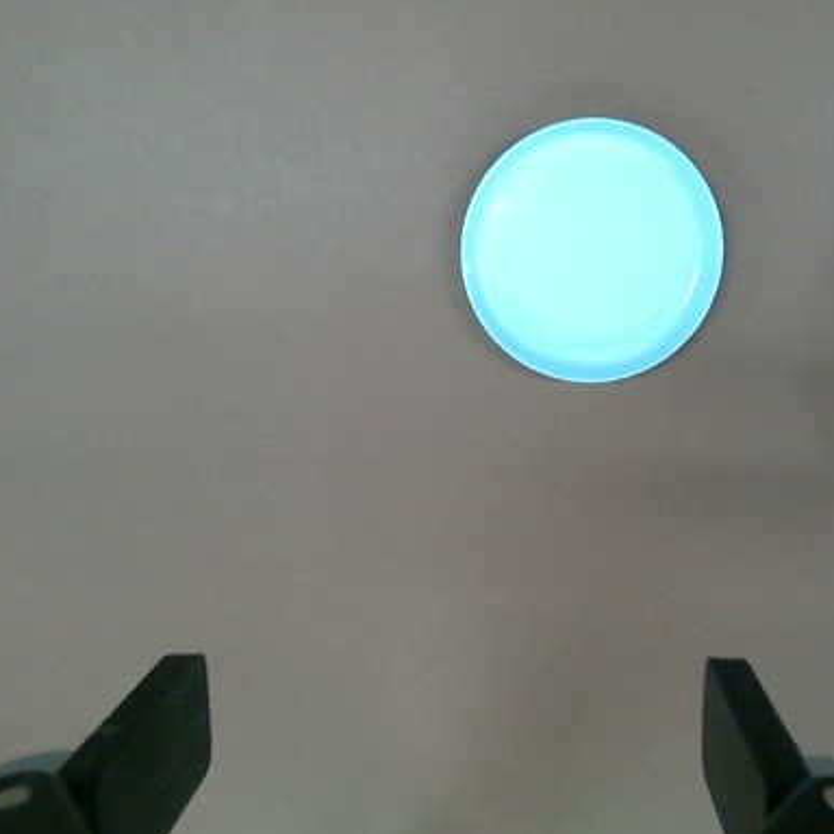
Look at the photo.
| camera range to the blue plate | 61 cm. |
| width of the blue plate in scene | 19 cm. |
